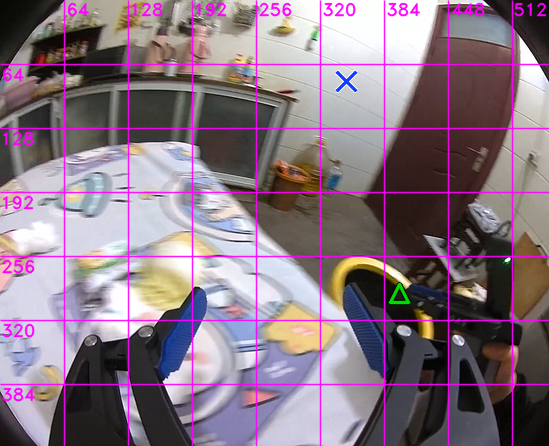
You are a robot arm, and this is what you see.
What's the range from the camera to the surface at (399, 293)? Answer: Roughly 21.5 cm.
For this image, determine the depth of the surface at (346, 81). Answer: Roughly 135.3 cm.
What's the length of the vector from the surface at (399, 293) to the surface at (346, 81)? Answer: Roughly 182.0 cm.
